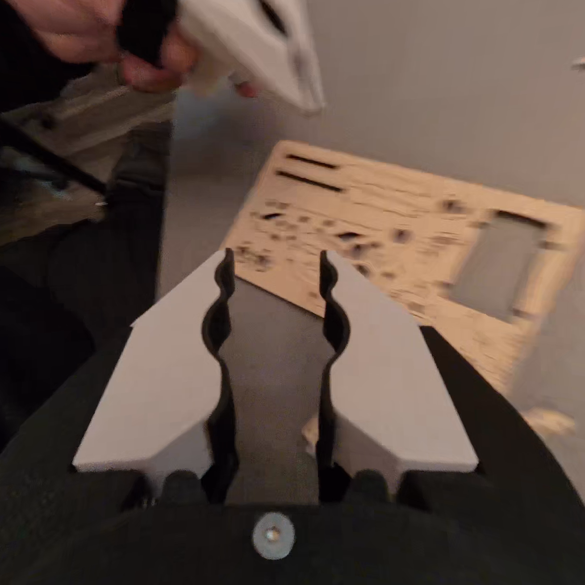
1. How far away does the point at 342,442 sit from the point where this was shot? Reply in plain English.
The z-distance from the camera to the point at 342,442 is 0.073 m.
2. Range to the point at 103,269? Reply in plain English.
From the viewpoint of this photo, the point at 103,269 is 0.275 m away.
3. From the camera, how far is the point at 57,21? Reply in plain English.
The image puts the point at 57,21 at a depth of 0.183 m.
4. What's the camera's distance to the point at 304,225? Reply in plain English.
The point at 304,225 is at a depth of 0.212 m.
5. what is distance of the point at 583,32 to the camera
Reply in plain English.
From the viewpoint of this photo, the point at 583,32 is 0.180 m away.
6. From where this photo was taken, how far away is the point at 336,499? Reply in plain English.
In camera coordinates, the point at 336,499 has a depth of 0.172 m.
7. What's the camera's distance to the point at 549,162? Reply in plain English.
Looking through the camera, the point at 549,162 is about 0.173 m away.
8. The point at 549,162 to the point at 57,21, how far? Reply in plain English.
The vector from the point at 549,162 to the point at 57,21 has a length of 0.259 m.
